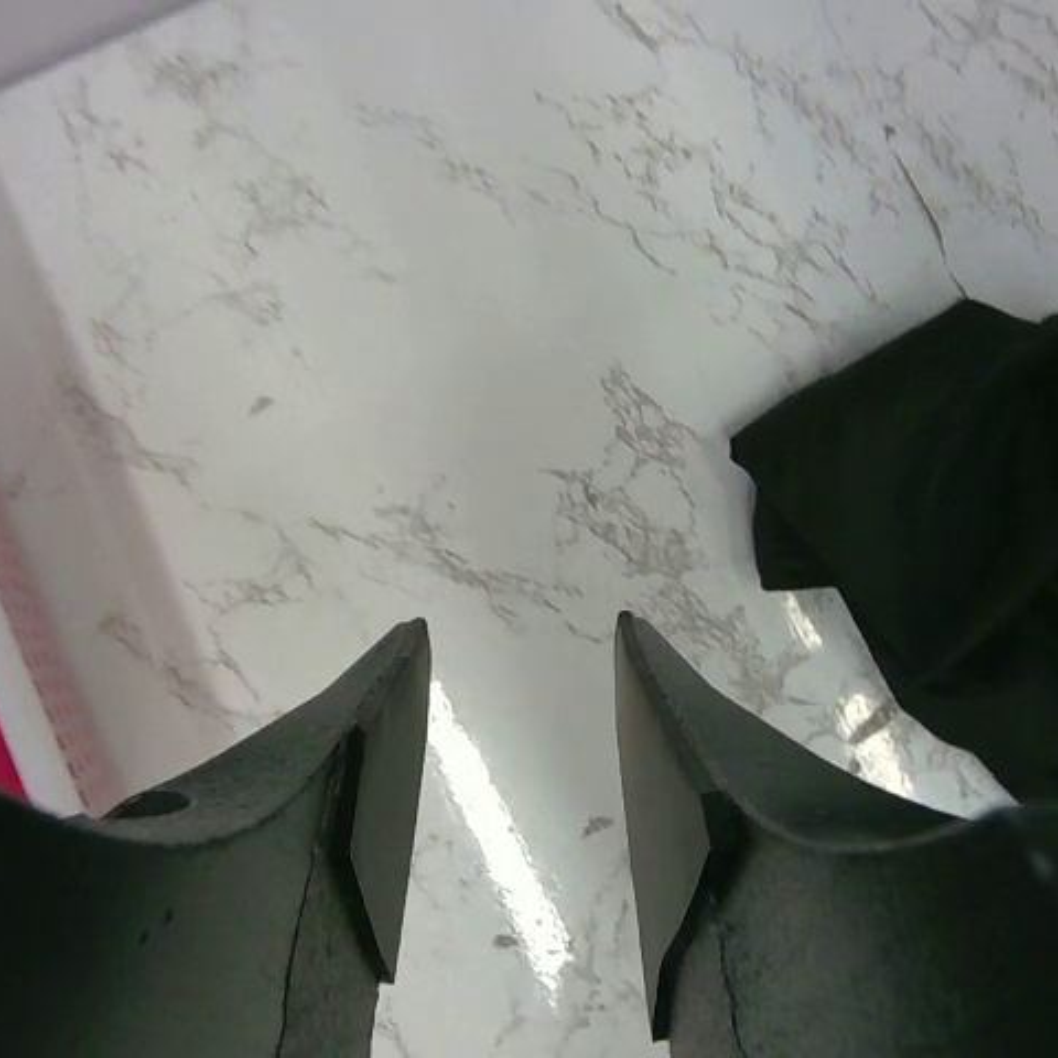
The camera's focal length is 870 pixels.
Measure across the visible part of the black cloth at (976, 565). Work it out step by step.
Actual size ≈ 18.8 cm
Edge pixels: (976, 303), (976, 752)
Apparent size = 752 − 303 = 449 px
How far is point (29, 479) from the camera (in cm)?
36.6
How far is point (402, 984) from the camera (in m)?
0.364
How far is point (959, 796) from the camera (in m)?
0.367
